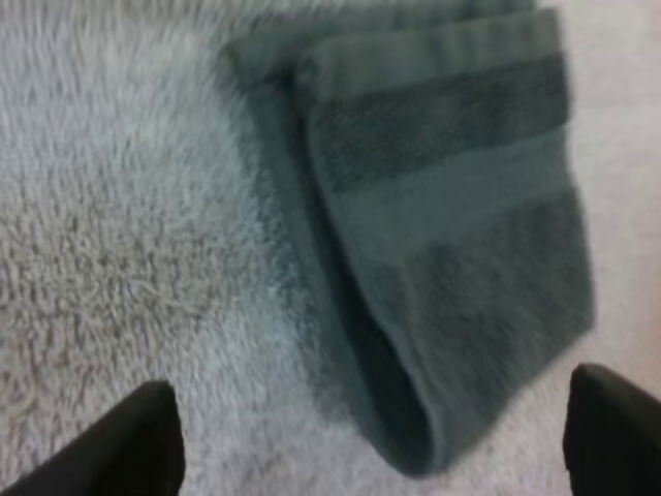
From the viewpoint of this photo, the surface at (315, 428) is 189mm away.
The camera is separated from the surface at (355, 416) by 199mm.
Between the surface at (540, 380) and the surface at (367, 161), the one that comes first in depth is the surface at (367, 161).
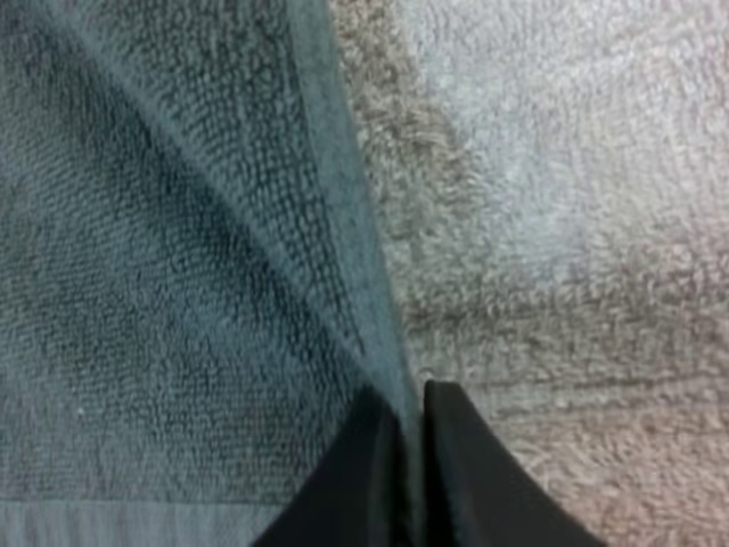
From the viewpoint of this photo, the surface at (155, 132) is 154mm away.
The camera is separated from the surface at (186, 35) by 141mm.
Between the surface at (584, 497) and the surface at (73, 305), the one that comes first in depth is the surface at (584, 497).
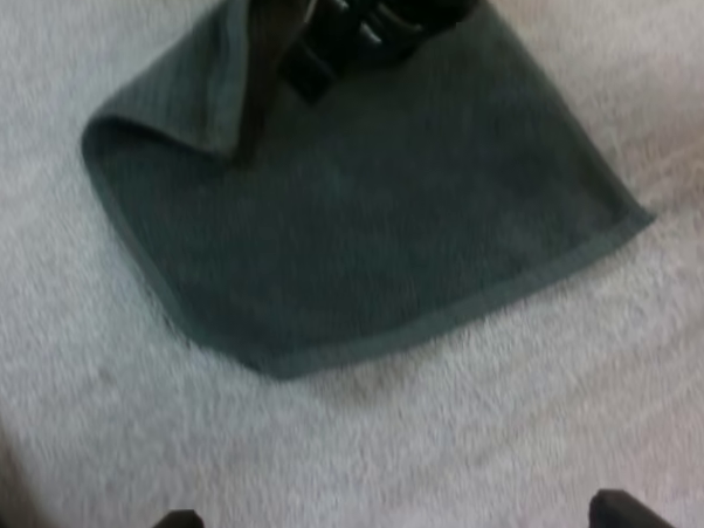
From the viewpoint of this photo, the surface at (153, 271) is 392mm away.
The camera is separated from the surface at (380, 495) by 361mm.
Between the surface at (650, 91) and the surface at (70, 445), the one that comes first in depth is the surface at (70, 445).
